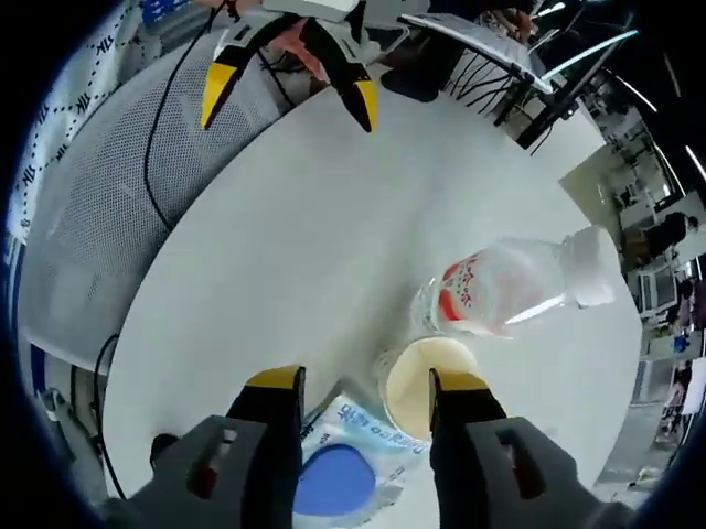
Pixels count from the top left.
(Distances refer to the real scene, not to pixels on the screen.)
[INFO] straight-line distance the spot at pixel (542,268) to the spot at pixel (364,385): 17.3 centimeters
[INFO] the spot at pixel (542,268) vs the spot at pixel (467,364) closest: The spot at pixel (542,268)
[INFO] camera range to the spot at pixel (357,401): 18.8 centimeters
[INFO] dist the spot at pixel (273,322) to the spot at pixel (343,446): 13.3 centimeters
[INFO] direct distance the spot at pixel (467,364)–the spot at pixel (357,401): 10.9 centimeters
